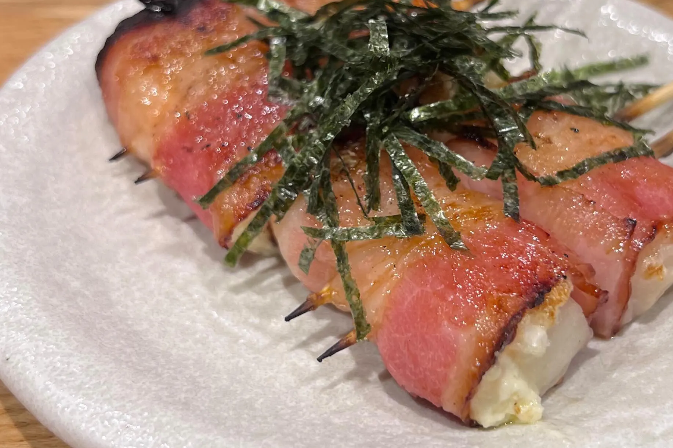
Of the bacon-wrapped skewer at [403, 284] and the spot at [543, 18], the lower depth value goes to the bacon-wrapped skewer at [403, 284].
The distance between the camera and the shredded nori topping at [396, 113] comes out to 9.3 inches.
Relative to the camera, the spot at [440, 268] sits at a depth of 8.2 inches.
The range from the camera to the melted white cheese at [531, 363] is 8.1 inches.
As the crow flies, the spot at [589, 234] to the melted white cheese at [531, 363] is 1.1 inches.
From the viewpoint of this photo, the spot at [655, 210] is 8.8 inches away.
